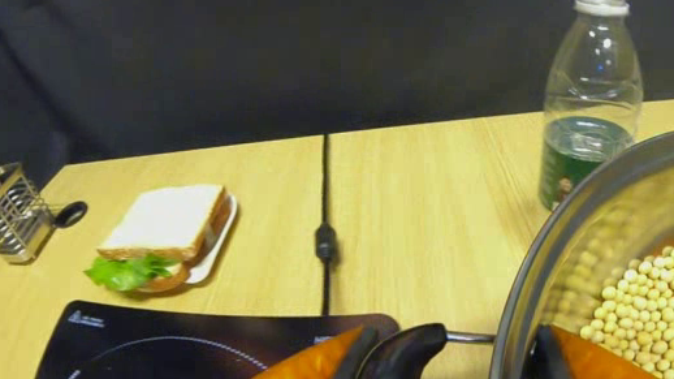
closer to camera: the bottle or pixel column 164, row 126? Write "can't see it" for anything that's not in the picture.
the bottle
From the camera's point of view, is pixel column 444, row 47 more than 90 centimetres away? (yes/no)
no
